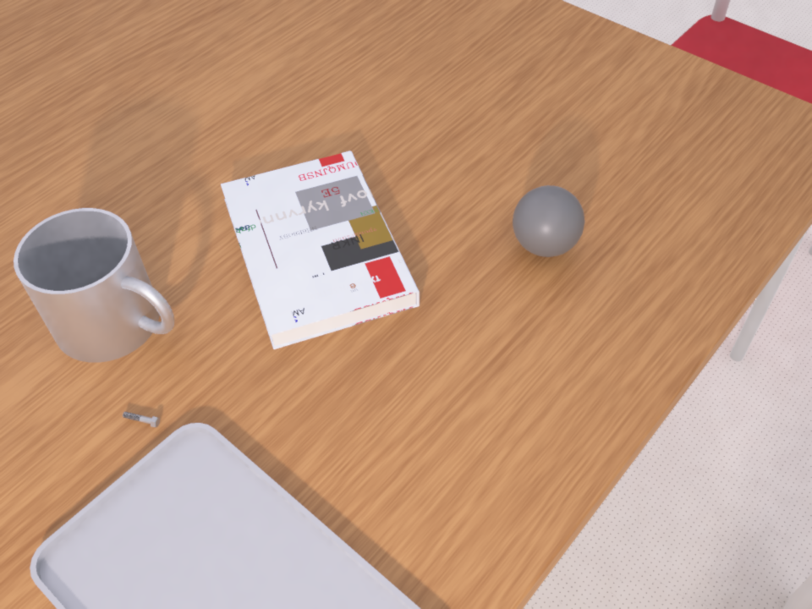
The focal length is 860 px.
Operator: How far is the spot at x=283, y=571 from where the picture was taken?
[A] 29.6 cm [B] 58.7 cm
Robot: B
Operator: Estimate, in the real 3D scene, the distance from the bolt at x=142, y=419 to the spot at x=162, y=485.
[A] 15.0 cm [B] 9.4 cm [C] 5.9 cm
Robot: C
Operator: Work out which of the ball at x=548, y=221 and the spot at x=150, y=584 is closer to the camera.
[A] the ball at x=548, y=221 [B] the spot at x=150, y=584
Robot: B
